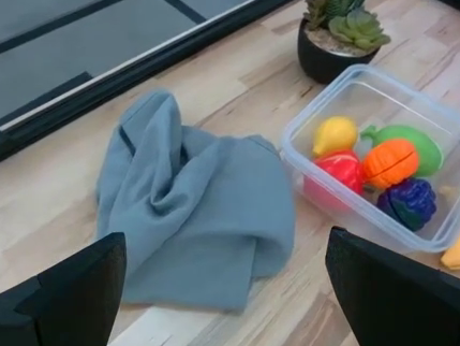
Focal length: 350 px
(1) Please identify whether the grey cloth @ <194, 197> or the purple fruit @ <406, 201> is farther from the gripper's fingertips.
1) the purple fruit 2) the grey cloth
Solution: 1)
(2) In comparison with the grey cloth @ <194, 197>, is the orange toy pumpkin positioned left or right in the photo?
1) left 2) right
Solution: 2)
